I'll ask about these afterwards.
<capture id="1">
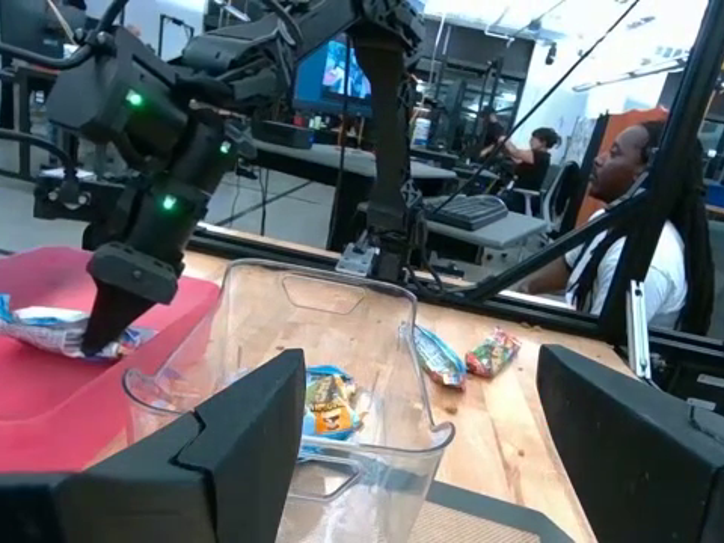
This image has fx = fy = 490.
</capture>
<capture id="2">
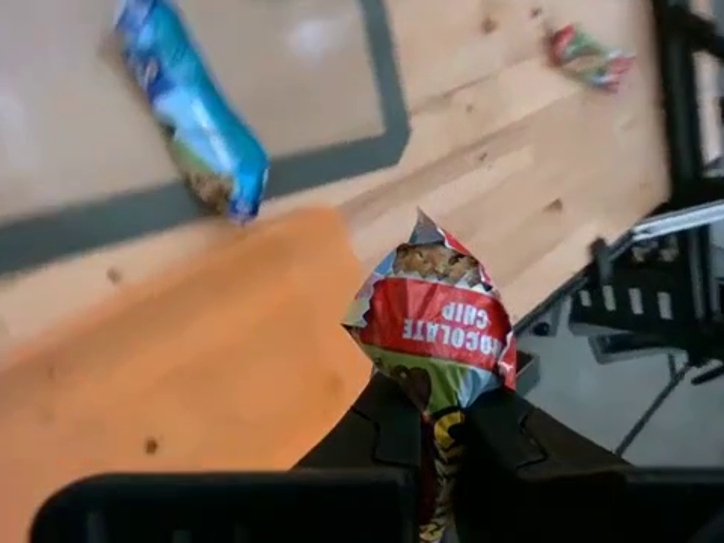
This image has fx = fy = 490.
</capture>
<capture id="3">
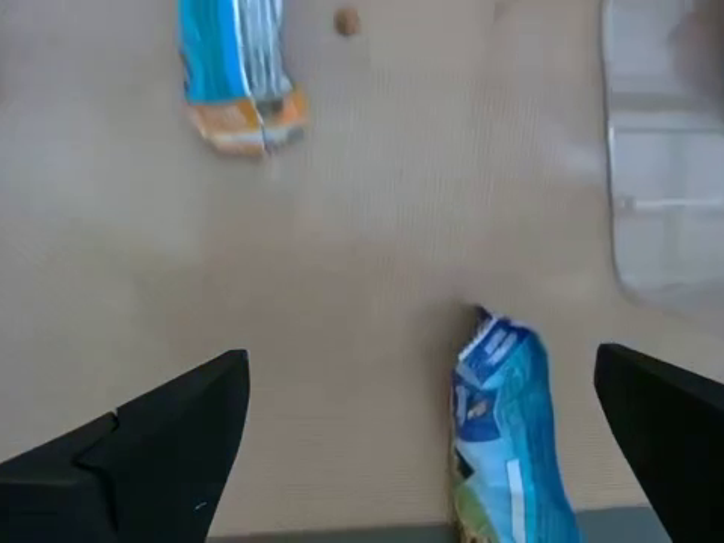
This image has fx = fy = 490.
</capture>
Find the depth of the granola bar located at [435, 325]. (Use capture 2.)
7.7 cm
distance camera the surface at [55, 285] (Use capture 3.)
15.7 cm
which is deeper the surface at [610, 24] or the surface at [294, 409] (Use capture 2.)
The surface at [610, 24]
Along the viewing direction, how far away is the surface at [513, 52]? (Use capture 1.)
458.1 cm
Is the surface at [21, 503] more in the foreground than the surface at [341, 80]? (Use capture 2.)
Yep
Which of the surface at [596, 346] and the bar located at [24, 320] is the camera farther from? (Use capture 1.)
The surface at [596, 346]
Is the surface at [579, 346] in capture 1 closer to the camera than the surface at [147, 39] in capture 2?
Nope
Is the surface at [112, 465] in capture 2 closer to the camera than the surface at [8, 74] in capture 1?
Yep
